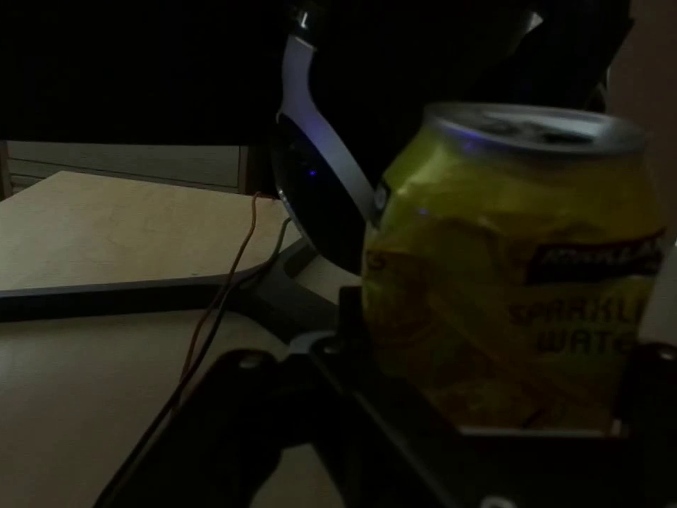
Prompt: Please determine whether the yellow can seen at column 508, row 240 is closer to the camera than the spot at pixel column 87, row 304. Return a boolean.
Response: true

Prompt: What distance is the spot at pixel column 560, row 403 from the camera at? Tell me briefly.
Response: Around 132 mm.

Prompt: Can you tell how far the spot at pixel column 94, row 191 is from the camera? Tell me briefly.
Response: Looks like 644 mm.

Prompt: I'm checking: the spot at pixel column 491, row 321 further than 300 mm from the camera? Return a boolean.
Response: false

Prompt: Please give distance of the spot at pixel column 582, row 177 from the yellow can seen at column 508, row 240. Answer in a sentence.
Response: They're about 21 mm apart.

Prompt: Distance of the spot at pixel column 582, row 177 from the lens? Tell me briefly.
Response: 112 mm.

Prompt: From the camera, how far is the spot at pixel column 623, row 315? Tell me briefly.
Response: Looks like 122 mm.

